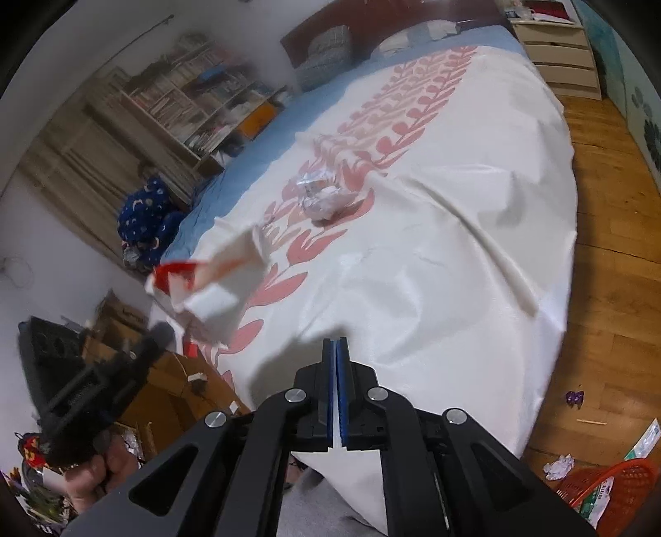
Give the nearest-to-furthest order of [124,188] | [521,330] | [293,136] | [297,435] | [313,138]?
1. [297,435]
2. [521,330]
3. [313,138]
4. [293,136]
5. [124,188]

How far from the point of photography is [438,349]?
15.4cm

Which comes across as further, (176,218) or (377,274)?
(176,218)

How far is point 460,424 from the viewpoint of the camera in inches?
2.52

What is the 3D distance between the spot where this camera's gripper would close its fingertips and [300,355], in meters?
0.09

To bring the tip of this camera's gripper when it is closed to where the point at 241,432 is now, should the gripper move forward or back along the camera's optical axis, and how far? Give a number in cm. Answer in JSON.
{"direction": "back", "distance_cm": 6.0}

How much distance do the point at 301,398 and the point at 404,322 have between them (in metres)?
0.12

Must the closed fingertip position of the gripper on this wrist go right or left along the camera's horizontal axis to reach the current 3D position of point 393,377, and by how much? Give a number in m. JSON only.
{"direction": "right", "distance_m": 0.041}

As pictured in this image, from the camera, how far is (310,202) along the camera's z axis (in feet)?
1.10

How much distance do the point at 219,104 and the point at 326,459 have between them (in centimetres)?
273.5

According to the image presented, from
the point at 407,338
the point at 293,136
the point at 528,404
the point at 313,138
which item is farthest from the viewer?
the point at 293,136

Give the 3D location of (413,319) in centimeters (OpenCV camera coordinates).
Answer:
(6.0, 2.6, 17.5)

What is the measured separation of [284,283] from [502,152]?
0.29 metres

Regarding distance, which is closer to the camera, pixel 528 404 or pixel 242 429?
pixel 242 429

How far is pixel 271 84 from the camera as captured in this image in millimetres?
2068

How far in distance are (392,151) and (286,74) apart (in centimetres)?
248.2

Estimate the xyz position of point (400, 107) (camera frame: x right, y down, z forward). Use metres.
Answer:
(0.167, -0.420, 0.483)

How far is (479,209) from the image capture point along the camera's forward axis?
17.7cm

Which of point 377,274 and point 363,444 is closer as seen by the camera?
point 363,444

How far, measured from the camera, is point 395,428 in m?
0.06

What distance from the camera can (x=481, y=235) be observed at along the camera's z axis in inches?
6.64

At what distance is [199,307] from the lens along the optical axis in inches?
4.87

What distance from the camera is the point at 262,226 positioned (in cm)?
50.5

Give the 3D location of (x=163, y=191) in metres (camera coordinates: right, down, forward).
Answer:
(-1.234, -0.679, 1.502)

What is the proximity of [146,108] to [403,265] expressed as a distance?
2.53 meters

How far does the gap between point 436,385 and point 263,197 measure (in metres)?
0.61

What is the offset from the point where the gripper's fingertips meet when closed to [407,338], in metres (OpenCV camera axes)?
(0.053, 0.002, 0.041)
